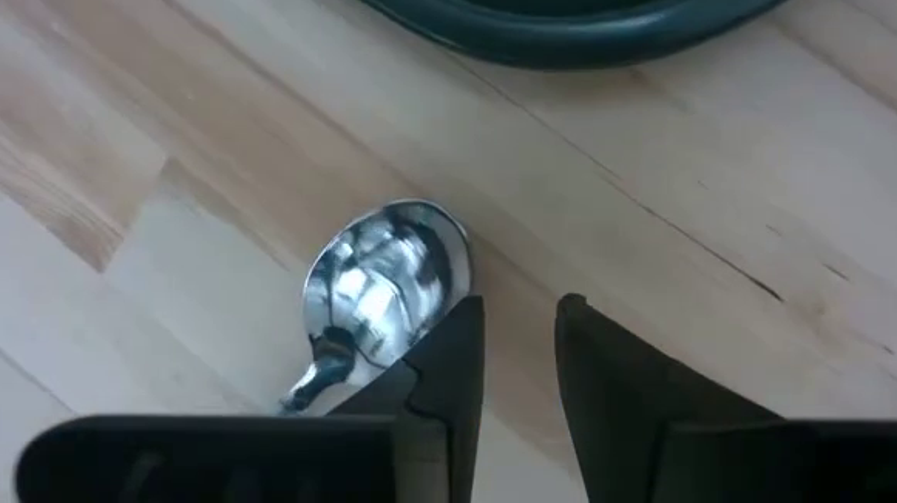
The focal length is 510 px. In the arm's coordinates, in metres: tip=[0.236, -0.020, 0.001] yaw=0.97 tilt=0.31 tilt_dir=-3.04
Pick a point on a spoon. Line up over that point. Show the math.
Spoon: pixel (380, 295)
Where the gripper would land: (528, 295)
Offset right in the picture ≈ -0.032 m
Offset up in the picture ≈ 0.002 m
Picture right, in the arm's axes = (cos(yaw), sin(yaw)) = (cos(0.97), sin(0.97)) = (0.565, 0.825)
Picture up, in the arm's axes = (-sin(yaw), cos(yaw)) = (-0.825, 0.565)
Move = offset right × picture right + offset up × picture up = -0.032 × (0.565, 0.825) + 0.002 × (-0.825, 0.565) = (-0.020, -0.025) m
Goal = tip + move = (0.236, -0.020) + (-0.020, -0.025) = (0.216, -0.045) m
Distance to move = √((-0.020)² + (-0.025)²) = 0.032 m
Already lined up (within 0.02 m)? 0.032 ≥ 0.02, so no
